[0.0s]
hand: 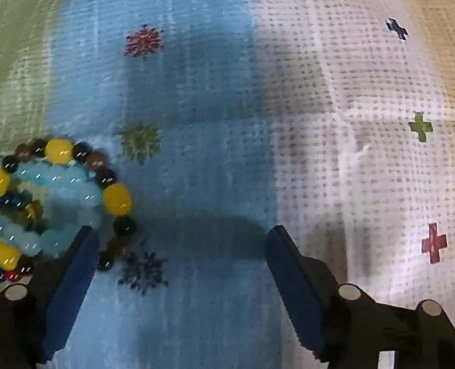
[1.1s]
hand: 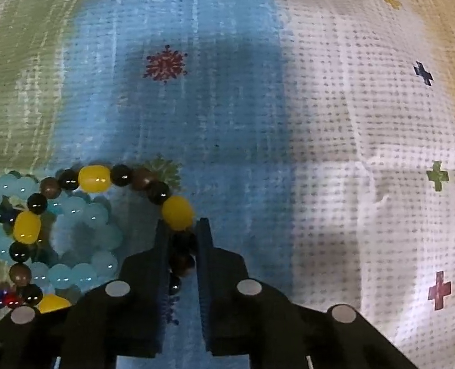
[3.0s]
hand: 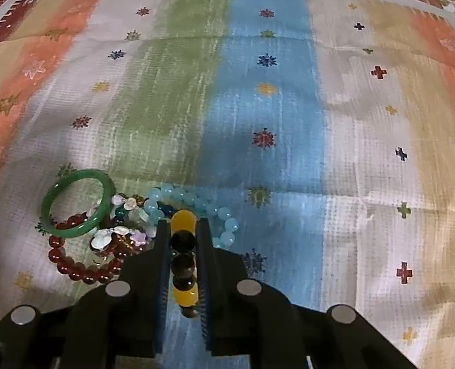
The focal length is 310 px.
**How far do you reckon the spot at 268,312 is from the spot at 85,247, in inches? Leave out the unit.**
8.6

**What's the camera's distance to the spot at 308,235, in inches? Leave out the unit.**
9.8

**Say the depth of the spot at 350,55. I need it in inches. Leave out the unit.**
13.6

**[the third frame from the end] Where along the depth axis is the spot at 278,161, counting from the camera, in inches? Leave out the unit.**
5.2

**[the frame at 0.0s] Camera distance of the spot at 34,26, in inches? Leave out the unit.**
6.1

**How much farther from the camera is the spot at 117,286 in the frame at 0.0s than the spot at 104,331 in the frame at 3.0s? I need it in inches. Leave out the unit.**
2.4

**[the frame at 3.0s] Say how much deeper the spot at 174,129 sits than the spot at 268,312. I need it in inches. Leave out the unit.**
8.6

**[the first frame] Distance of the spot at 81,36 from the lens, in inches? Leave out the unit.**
5.9

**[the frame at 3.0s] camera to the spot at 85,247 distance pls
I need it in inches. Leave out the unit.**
9.6

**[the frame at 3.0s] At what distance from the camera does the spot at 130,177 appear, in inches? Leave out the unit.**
10.8

